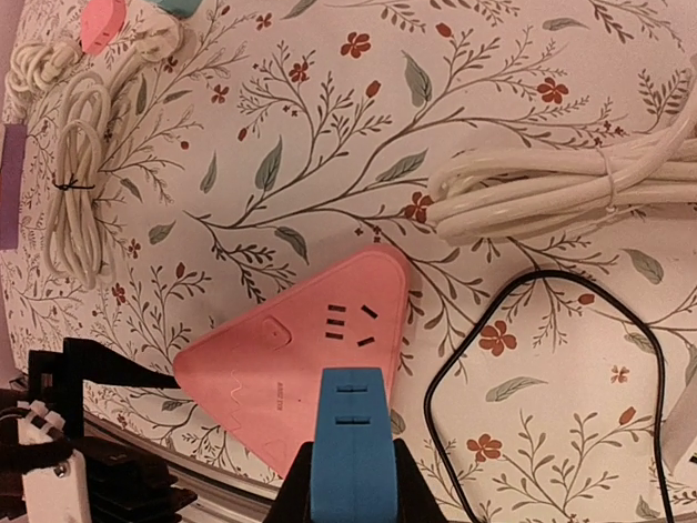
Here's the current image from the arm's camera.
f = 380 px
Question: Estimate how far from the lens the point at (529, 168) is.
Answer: 132 mm

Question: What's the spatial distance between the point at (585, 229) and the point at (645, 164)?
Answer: 49 mm

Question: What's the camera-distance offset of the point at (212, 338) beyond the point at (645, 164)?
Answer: 67 mm

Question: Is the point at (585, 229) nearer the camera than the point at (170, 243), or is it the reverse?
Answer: the point at (585, 229)

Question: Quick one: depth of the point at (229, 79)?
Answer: 213 mm

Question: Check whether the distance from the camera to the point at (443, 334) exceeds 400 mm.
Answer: no

